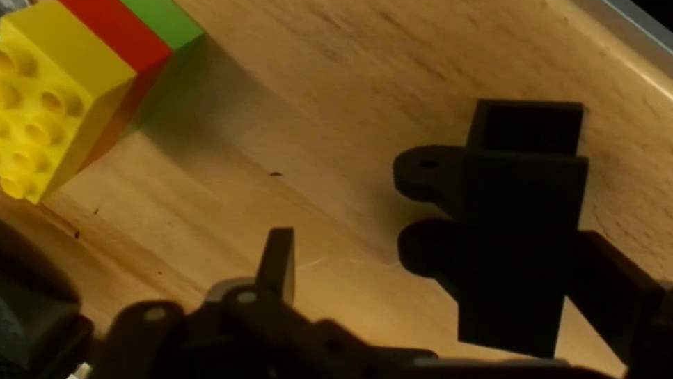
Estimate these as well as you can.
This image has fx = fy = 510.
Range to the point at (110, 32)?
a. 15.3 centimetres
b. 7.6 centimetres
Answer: a
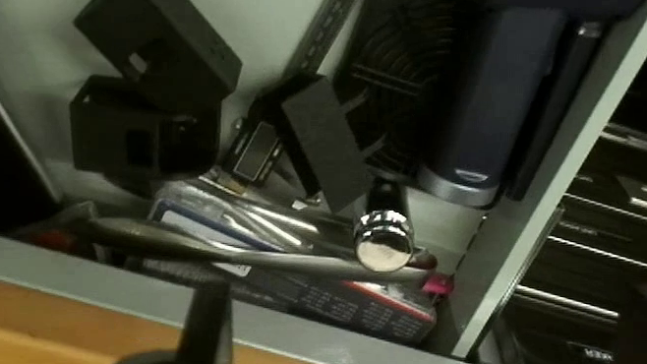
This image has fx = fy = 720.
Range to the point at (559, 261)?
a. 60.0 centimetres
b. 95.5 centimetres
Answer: a
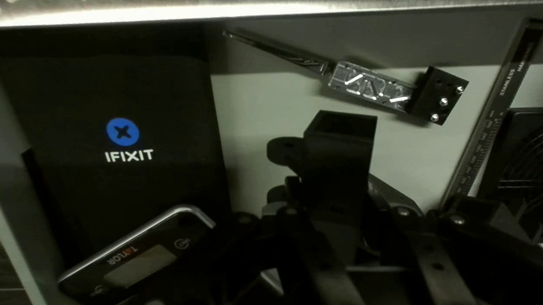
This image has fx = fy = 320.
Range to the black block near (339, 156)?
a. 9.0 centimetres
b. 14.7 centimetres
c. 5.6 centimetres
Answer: b
